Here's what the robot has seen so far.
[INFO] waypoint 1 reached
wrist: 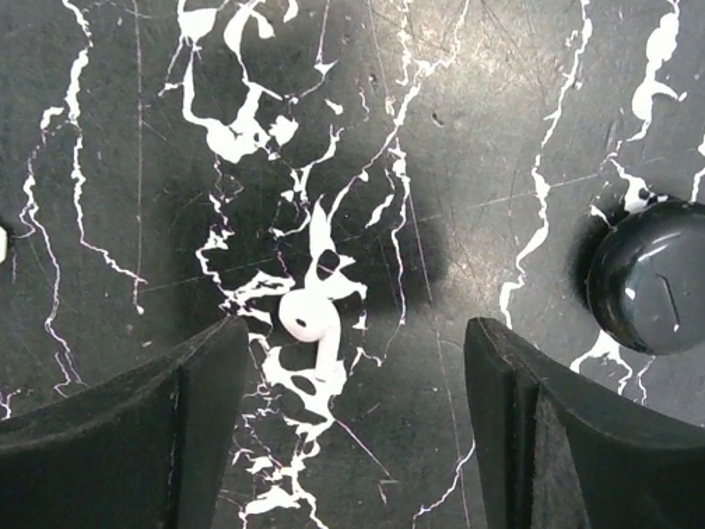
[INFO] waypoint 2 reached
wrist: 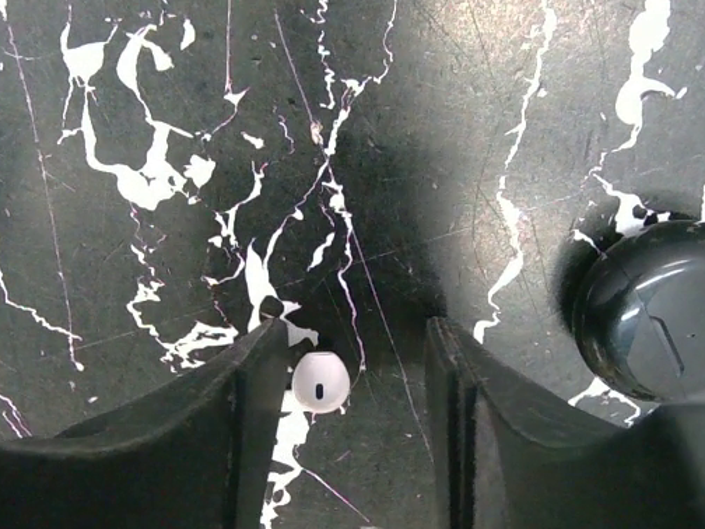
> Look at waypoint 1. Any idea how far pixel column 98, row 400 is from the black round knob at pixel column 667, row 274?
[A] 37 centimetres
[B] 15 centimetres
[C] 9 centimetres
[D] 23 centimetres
[B] 15 centimetres
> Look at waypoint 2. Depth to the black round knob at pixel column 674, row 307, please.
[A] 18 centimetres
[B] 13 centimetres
[B] 13 centimetres
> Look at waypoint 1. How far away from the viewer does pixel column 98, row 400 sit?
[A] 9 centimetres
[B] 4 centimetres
[A] 9 centimetres
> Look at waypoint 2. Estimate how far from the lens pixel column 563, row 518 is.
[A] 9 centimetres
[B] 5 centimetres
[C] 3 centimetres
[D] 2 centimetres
[B] 5 centimetres
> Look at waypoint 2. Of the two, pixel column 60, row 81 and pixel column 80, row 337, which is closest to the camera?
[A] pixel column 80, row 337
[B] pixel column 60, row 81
[B] pixel column 60, row 81
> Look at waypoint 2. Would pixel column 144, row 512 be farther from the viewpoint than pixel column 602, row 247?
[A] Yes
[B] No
[B] No
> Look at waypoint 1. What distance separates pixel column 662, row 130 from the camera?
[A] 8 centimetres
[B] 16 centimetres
[B] 16 centimetres
